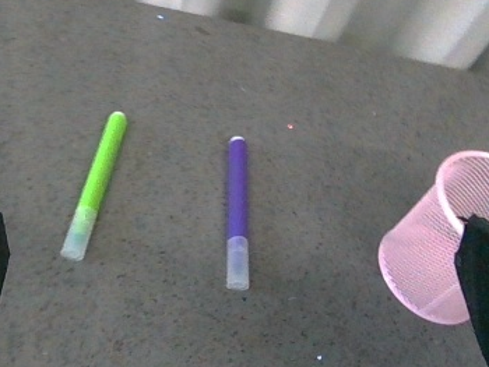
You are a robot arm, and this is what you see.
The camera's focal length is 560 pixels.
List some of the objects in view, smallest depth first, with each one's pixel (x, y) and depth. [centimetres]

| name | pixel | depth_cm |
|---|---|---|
| green marker | [92, 194] | 41.1 |
| purple marker | [238, 221] | 41.9 |

